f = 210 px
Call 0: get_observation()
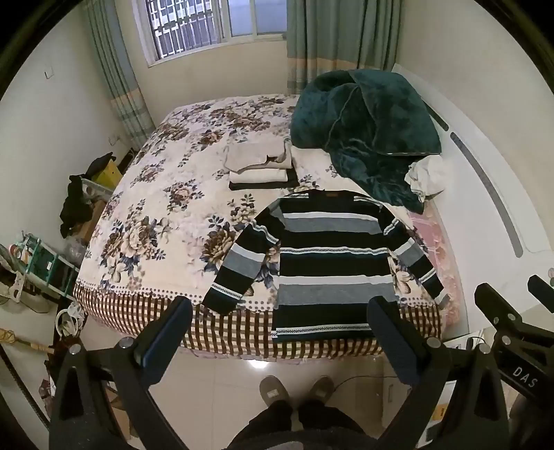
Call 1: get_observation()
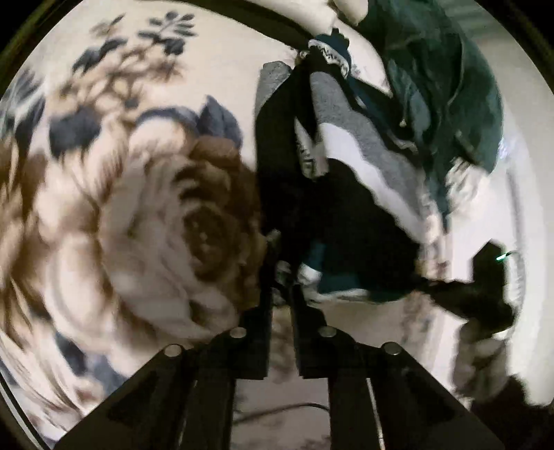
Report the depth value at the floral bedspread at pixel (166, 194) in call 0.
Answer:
about 87.4 cm
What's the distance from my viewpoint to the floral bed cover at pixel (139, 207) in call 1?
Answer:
about 11.0 cm
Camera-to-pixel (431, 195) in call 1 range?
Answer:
about 42.1 cm
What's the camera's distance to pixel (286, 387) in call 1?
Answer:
about 15.6 cm
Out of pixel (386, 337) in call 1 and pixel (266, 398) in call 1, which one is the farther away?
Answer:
pixel (386, 337) in call 1
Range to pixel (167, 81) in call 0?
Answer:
about 124.4 cm
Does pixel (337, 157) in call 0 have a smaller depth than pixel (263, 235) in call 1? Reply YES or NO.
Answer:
NO
